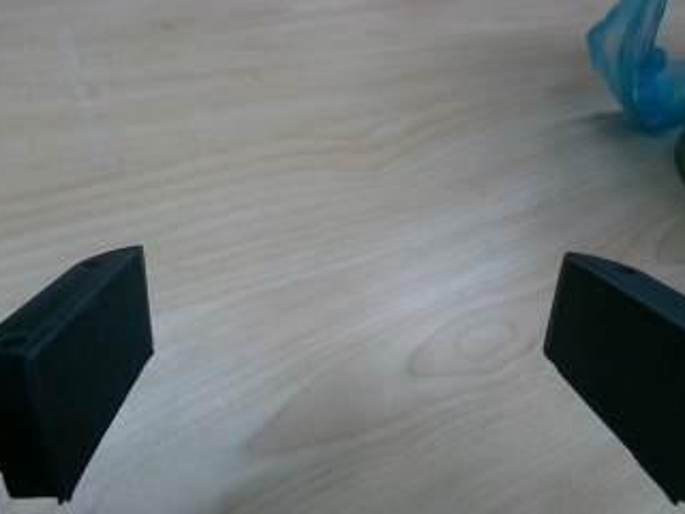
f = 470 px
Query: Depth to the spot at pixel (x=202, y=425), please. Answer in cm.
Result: Around 13.2cm
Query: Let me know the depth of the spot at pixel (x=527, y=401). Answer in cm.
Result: Around 15.1cm
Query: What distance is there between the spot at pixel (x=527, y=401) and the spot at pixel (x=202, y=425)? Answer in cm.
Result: Around 10.1cm
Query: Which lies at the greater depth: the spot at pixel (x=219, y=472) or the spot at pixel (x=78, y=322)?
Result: The spot at pixel (x=219, y=472)
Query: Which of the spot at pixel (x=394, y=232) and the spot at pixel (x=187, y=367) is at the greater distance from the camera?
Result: The spot at pixel (x=394, y=232)
